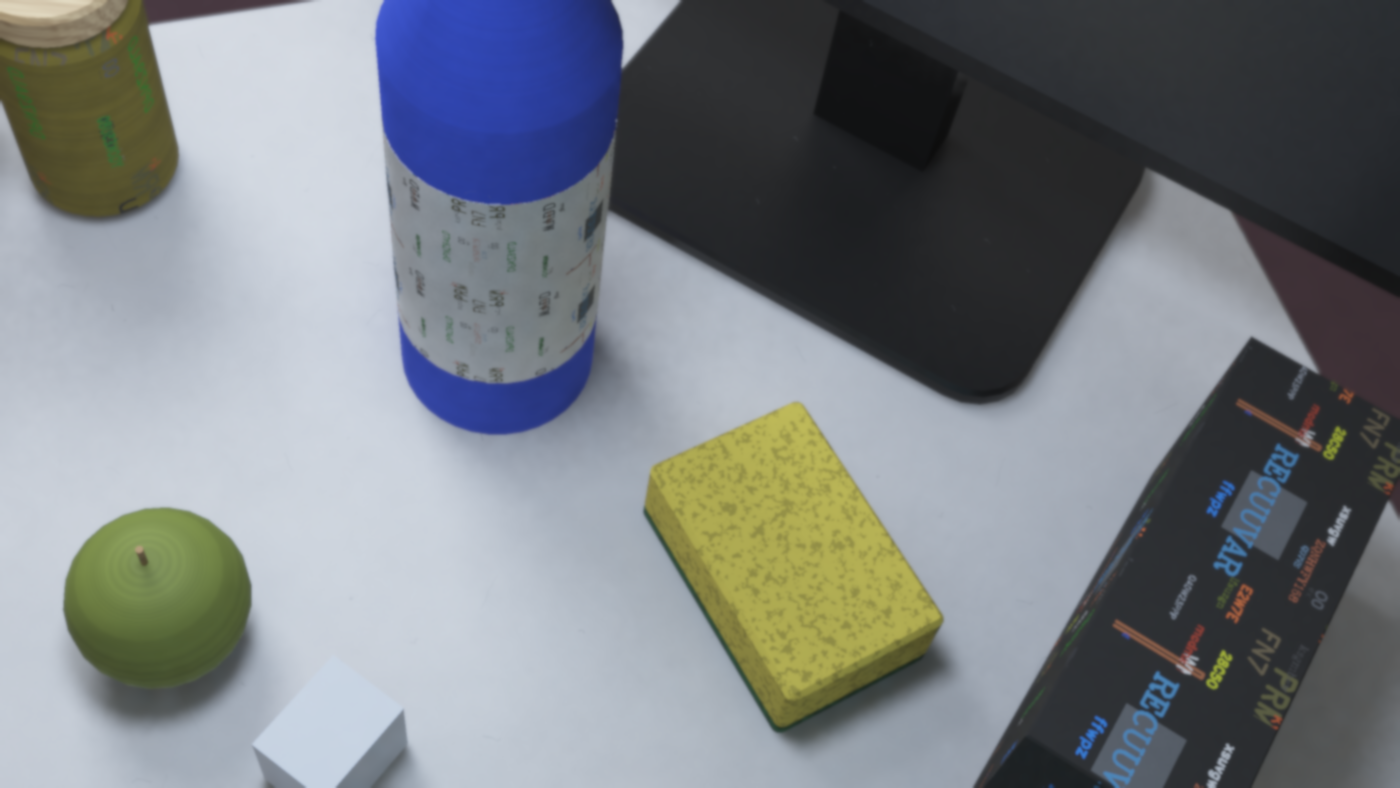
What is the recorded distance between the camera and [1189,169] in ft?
2.12

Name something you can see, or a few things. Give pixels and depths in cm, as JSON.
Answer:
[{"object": "sponge", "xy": [789, 565], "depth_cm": 61.1}]

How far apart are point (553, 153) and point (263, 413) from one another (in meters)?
0.20

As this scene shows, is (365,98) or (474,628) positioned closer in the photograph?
(474,628)

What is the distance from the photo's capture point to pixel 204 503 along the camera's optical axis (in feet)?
2.10

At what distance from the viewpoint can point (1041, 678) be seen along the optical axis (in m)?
0.60

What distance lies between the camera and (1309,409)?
58.6cm

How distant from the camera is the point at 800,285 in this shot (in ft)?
2.31

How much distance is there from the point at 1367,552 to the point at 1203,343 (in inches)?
4.26

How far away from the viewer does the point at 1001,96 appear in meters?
0.77

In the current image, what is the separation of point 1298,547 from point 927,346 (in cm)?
18.6

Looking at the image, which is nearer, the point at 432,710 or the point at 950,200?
the point at 432,710

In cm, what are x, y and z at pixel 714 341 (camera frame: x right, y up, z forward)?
(0.6, 2.1, 69.9)

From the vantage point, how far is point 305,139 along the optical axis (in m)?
0.73

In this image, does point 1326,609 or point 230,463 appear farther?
point 230,463

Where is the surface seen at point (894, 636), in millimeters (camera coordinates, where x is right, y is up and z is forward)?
(68, -85, 602)

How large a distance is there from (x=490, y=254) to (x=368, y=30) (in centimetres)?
24.5

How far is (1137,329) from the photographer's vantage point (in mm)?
724
